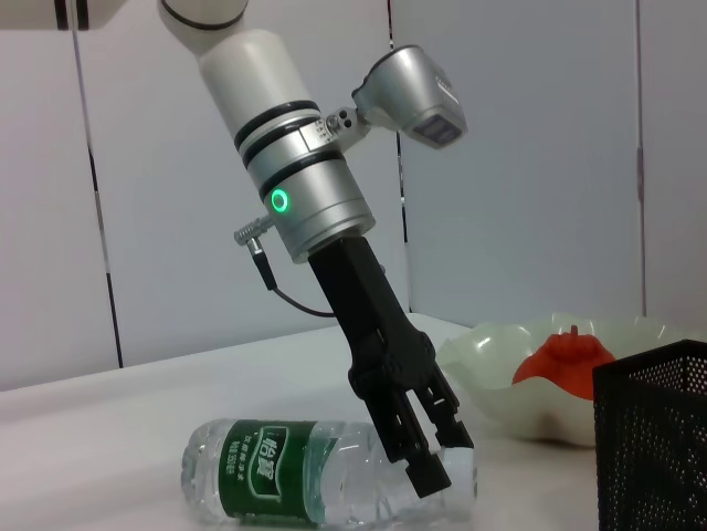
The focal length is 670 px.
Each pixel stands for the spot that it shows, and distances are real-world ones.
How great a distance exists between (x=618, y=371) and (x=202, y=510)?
0.255 metres

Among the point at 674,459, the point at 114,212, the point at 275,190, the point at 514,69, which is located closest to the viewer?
the point at 674,459

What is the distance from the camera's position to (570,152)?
671 mm

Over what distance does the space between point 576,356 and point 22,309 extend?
0.625m

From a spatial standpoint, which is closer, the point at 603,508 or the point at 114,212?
the point at 603,508

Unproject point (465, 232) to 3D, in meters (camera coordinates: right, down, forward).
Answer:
(0.132, -0.043, 0.840)

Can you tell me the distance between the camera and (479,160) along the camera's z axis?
0.796 meters

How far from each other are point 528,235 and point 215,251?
0.396 metres

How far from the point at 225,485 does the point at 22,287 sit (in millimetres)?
513

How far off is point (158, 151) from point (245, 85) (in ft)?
1.650

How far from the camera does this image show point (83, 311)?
815 millimetres

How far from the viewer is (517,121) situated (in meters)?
0.731

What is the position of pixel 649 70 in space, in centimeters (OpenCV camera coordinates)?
(24.8, -17.0, 58.1)

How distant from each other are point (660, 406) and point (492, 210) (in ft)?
1.696

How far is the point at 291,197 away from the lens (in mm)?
361

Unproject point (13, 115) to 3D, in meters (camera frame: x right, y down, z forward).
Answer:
(-0.393, -0.172, 0.765)

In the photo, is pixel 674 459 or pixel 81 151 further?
pixel 81 151

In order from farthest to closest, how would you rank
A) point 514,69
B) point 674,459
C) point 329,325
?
point 329,325 → point 514,69 → point 674,459

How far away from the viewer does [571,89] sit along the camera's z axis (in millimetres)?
658

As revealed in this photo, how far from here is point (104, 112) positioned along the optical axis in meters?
0.803

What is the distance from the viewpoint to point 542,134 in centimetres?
70.0

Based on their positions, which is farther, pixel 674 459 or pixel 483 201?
pixel 483 201

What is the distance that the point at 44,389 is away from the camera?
744 mm
